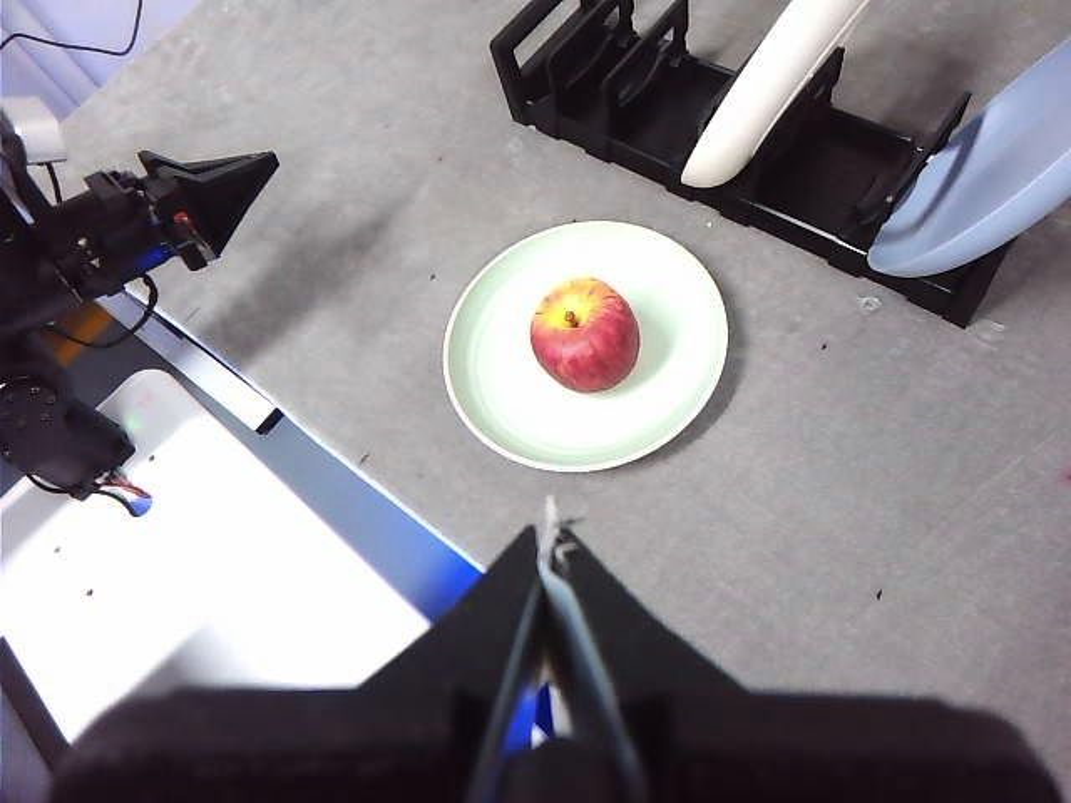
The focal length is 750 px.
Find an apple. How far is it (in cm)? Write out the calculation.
Pixel: (586, 335)
Edges: (545, 295), (626, 376)
Span in pixels = √((626 − 545)² + (376 − 295)²) = 115 px
True span ≈ 7.5 cm
Distance = focal length × true span / span in pixels = 750 × 7.5 / 115 = 48.9 cm
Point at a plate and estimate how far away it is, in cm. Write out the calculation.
Pixel: (502, 352)
Edges: (444, 347), (728, 347)
Span in pixels = 728 − 444 = 284 px
True span ≈ 20.0 cm
Distance = focal length × true span / span in pixels = 750 × 20.0 / 284 = 52.8 cm
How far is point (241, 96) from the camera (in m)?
0.75
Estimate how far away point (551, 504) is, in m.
0.45
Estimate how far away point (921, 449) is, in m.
0.47
